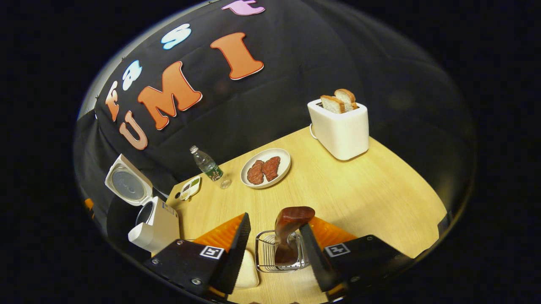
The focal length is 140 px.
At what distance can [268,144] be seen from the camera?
2.037 ft

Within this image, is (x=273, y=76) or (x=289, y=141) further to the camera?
(x=289, y=141)

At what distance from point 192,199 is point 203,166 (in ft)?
0.67

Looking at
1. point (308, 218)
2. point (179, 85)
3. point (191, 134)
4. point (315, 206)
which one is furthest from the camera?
point (191, 134)

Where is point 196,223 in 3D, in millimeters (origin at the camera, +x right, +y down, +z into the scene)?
(-250, 260, 351)

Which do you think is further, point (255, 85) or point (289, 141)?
point (289, 141)

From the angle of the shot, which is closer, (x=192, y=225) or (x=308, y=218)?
(x=308, y=218)

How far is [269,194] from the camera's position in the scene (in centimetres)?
35.3

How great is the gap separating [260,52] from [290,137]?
1.400 ft

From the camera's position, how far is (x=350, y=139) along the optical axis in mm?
294

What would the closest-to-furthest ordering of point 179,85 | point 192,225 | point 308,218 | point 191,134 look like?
point 308,218
point 192,225
point 179,85
point 191,134

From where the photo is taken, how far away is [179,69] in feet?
1.17

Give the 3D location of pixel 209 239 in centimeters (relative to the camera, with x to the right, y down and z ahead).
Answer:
(-4.8, 7.4, 7.9)

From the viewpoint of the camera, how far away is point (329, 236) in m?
0.08

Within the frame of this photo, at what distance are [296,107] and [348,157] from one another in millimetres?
325

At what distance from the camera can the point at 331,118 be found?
10.94 inches

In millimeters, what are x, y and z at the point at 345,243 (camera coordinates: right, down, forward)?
(49, 67, 62)

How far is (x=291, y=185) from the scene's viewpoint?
1.150 feet

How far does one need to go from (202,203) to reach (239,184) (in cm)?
17.9

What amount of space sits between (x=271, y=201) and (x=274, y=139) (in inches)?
14.16

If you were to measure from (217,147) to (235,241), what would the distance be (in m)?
0.60

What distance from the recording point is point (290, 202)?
301mm

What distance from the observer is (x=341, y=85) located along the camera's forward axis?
0.45m
